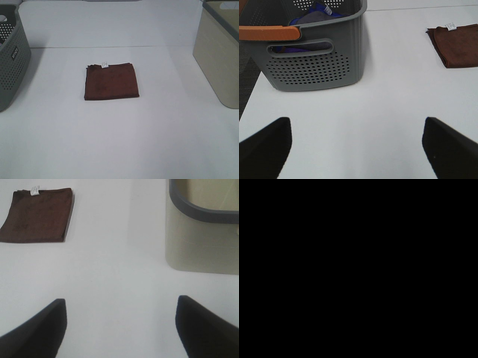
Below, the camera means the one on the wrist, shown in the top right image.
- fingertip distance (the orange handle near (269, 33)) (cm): 26.1
